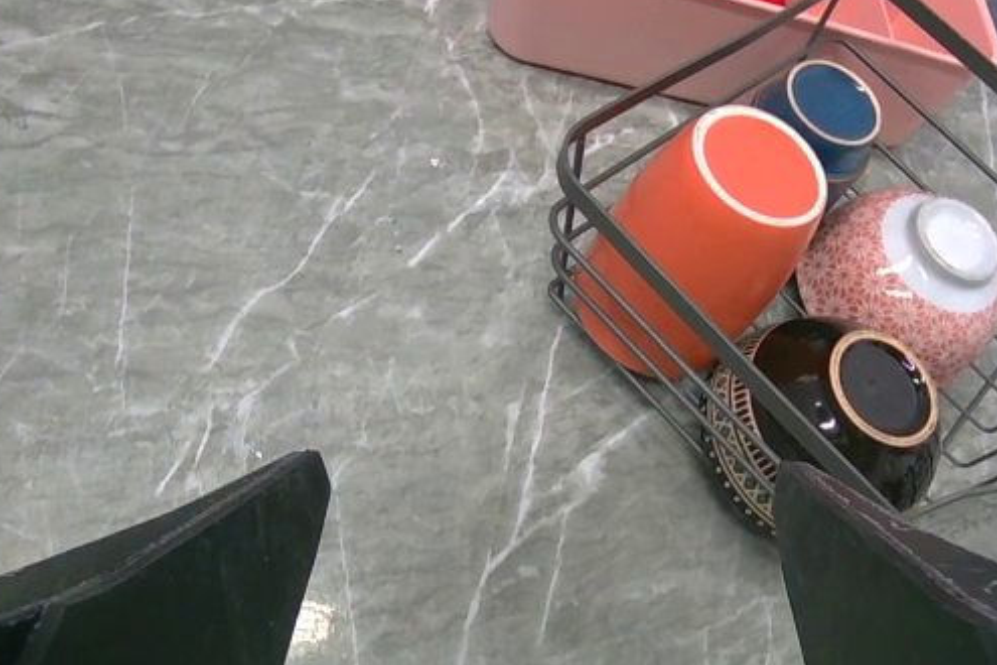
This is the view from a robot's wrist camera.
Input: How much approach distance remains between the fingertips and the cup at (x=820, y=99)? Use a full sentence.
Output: The approach-axis offset between the TCP and the cup at (x=820, y=99) is 25.2 cm.
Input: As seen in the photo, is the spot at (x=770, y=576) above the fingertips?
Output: No.
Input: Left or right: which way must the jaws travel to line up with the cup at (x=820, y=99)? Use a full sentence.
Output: In this image, the cup at (x=820, y=99) sits on the gripper's right.
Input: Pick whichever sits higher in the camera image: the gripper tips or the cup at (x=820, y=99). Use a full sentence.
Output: In the camera image, the cup at (x=820, y=99) appears higher than the gripper tips.
